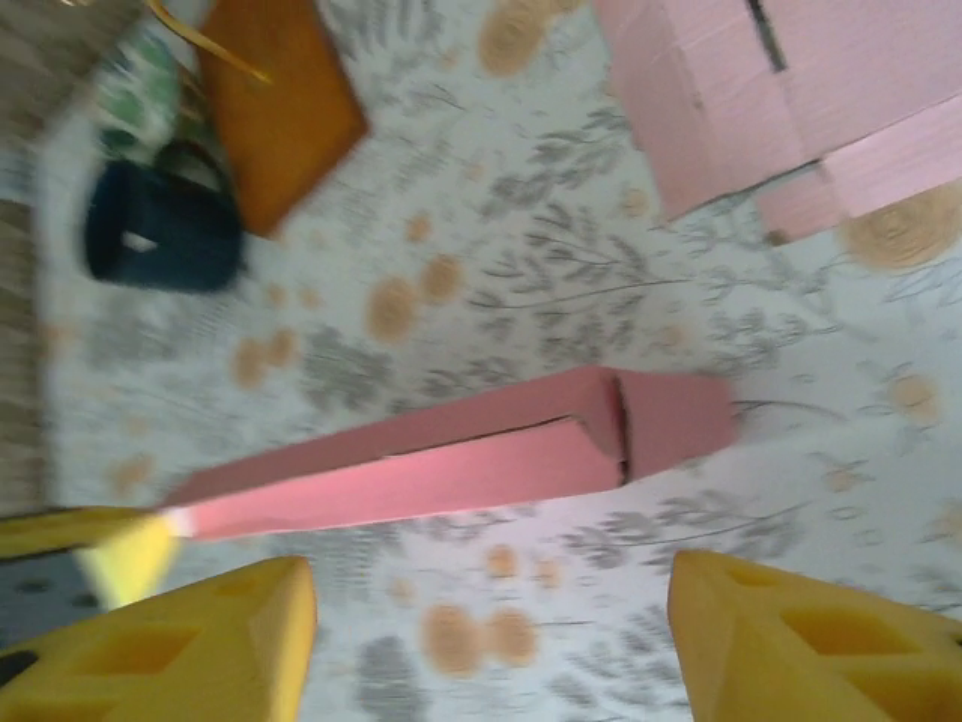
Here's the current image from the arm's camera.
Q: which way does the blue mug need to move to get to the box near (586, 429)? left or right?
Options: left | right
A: right
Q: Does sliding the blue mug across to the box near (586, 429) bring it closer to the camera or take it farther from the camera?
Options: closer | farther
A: closer
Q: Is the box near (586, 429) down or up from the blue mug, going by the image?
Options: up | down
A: down
